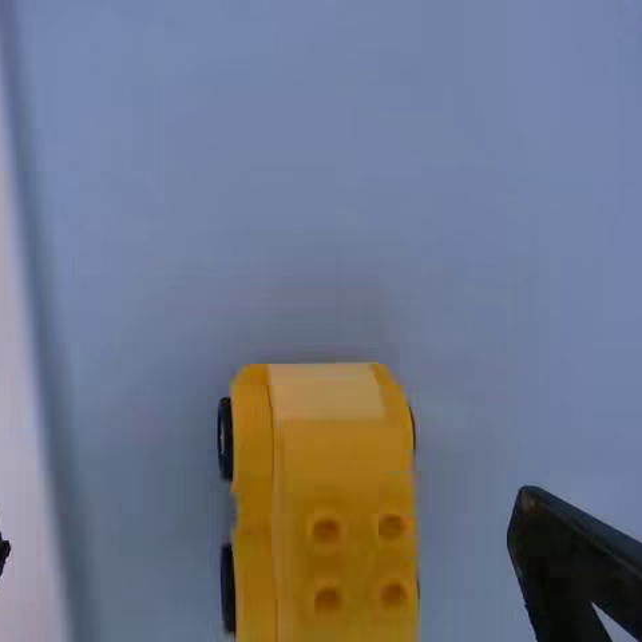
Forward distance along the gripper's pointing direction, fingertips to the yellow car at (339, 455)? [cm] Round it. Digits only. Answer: 3
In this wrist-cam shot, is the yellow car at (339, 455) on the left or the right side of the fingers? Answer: right
